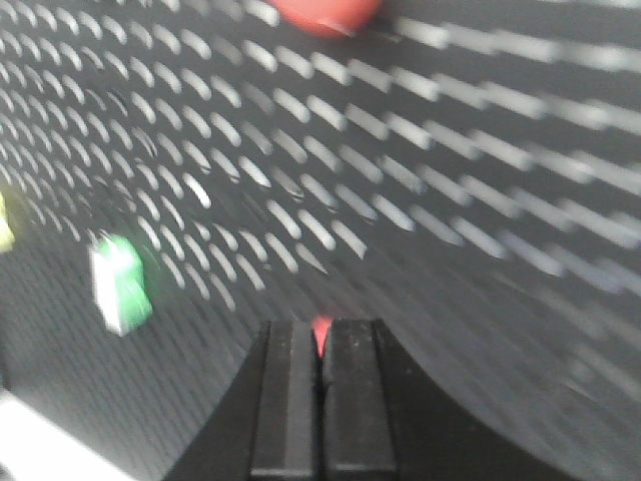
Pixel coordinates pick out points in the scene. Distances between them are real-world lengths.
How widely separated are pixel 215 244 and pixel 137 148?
6.1 centimetres

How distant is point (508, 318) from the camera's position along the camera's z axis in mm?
173

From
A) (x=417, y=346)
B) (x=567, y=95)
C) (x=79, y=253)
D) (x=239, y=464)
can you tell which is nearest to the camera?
(x=239, y=464)

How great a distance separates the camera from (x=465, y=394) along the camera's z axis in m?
0.190

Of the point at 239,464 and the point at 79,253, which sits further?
the point at 79,253

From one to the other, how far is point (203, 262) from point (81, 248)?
0.094 meters

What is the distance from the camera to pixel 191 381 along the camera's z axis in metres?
0.292

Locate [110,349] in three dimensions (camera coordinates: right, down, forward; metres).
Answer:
(-0.140, 0.083, 0.335)

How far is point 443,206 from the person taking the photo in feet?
0.570

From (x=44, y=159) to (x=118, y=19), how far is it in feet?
0.344

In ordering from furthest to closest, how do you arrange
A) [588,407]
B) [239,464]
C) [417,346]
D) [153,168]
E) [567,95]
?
1. [153,168]
2. [417,346]
3. [588,407]
4. [567,95]
5. [239,464]

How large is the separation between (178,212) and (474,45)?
153 mm

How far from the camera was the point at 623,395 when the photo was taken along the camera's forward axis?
16.2 centimetres

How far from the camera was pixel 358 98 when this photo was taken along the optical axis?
0.179 metres

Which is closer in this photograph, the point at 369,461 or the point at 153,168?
the point at 369,461

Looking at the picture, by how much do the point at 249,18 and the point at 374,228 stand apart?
9.4 cm

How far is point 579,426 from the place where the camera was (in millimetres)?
172

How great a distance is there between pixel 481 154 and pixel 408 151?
0.025 metres

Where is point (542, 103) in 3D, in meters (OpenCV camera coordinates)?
(0.067, -0.037, 0.151)

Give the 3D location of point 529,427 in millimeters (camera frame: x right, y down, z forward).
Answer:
(76, 73, 181)

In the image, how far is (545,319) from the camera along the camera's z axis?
0.550 ft

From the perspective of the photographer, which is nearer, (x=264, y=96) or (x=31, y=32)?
(x=264, y=96)

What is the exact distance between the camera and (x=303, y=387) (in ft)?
0.276
